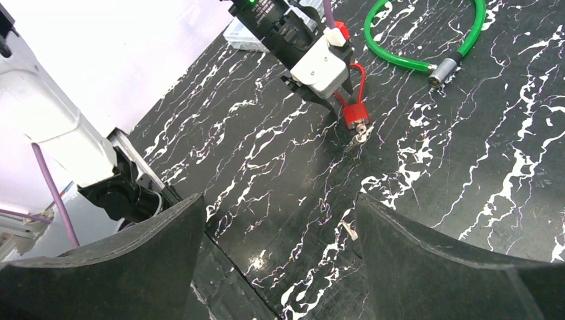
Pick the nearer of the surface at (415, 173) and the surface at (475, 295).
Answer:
the surface at (475, 295)
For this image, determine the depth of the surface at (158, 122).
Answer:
677 millimeters
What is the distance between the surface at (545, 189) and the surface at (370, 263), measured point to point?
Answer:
305 millimeters
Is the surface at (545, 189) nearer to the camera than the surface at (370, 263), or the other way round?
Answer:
the surface at (370, 263)
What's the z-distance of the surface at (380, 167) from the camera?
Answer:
395 millimeters
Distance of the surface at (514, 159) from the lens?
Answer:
331 millimeters
